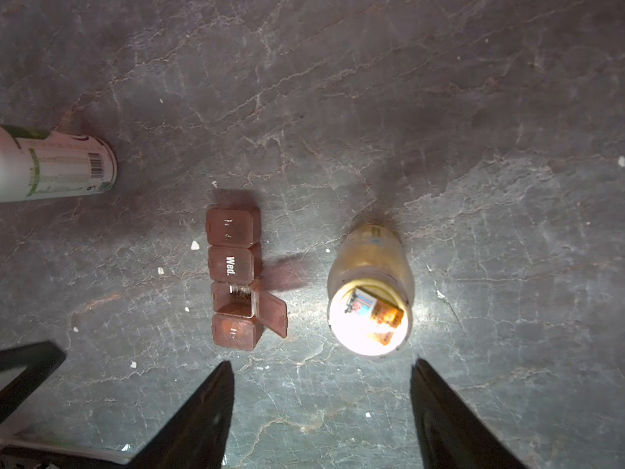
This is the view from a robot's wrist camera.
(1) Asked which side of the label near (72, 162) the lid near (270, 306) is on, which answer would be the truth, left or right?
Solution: right
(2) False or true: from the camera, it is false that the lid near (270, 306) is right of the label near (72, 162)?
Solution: false
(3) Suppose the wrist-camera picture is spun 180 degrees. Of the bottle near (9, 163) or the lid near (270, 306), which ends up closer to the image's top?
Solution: the lid
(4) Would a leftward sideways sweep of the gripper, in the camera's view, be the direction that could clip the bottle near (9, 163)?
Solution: yes
